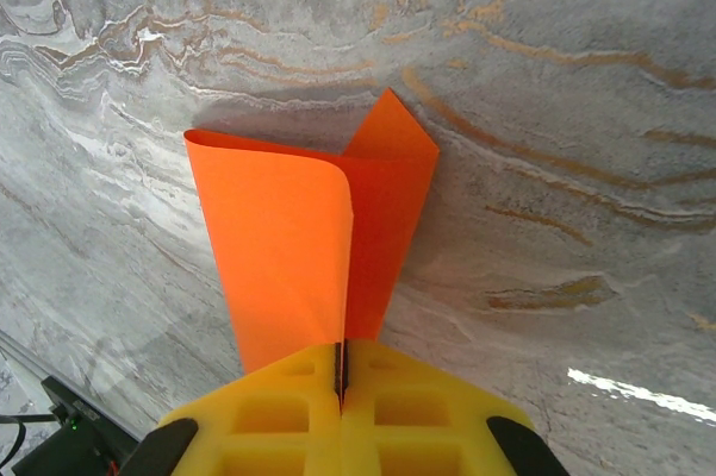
**Question:** To center the gripper's aim on the orange paper near (312, 229), which vertical direction in the camera picture? Reply in plain English.
**Answer:** Up, as the camera sees it.

**Question:** How far must I translate sideways so my jaws align with the orange paper near (312, 229)? Reply in plain English.
**Answer:** Roughly 7 mm left for the orange paper near (312, 229).

**Question:** find the forward offset of the orange paper near (312, 229) from the fingertips along the gripper's axis
Reply in plain English.
**Answer:** Estimated 29 mm.

